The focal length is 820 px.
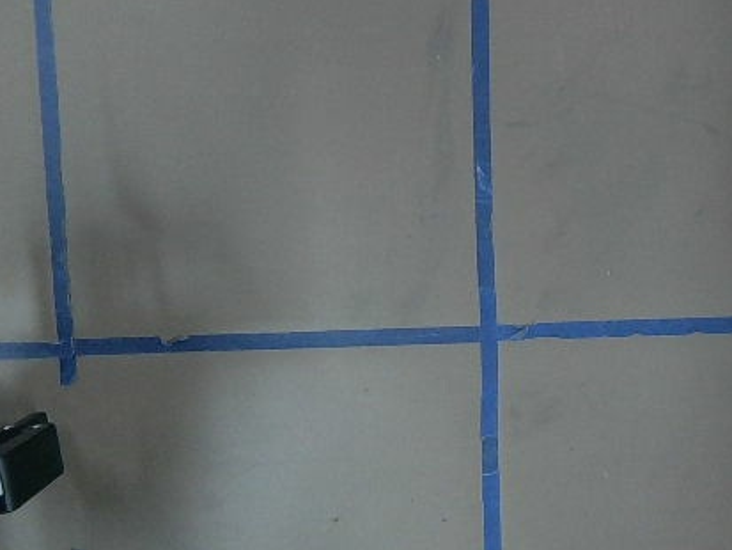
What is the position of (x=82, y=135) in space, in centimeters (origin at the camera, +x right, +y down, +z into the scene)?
(-16.0, -7.9, 48.6)

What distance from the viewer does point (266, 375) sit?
1.611 ft

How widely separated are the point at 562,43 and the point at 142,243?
26.6 cm

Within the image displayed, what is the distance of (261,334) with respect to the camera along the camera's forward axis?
489 millimetres

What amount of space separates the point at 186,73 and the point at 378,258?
14.9cm

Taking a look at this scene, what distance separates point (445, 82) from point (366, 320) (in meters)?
0.144

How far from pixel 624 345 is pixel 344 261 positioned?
17.2 centimetres

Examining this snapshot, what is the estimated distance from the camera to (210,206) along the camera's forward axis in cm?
48.5

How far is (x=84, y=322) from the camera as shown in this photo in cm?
49.6

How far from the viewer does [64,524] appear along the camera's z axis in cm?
50.8

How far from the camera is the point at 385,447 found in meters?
0.490

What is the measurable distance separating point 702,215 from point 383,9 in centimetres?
21.7

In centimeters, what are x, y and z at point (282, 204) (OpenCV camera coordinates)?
(-4.7, -4.0, 48.1)

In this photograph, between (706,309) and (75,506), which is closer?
(706,309)

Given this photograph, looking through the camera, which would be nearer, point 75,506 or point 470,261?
point 470,261

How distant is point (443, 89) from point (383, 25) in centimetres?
4.9

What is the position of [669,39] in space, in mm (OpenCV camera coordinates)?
(171, -133, 456)

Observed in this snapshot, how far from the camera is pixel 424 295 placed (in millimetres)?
480

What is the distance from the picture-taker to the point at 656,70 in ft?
1.504

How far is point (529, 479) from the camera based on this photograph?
19.10 inches
